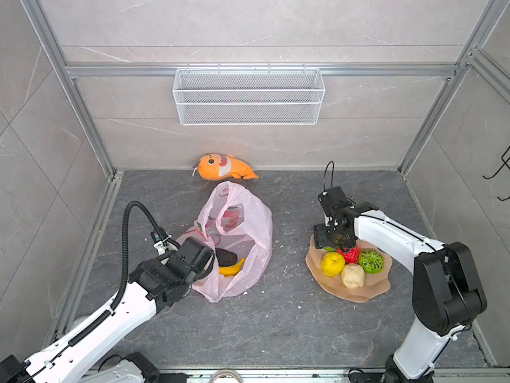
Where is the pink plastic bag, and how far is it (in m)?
(239, 225), 0.840 m
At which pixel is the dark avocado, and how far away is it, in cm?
(225, 257), 93.3 cm
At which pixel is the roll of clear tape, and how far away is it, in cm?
(224, 371), 76.1 cm
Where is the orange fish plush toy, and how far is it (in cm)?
(212, 167), 112.1 cm
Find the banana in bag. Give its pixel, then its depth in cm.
(227, 270), 93.5 cm
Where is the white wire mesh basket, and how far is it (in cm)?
(293, 101), 89.9 cm
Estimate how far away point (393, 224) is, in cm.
60.8
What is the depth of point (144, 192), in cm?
116.0
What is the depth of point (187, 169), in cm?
123.7
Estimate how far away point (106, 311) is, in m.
0.476
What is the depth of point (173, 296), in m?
0.543
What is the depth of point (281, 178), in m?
1.205
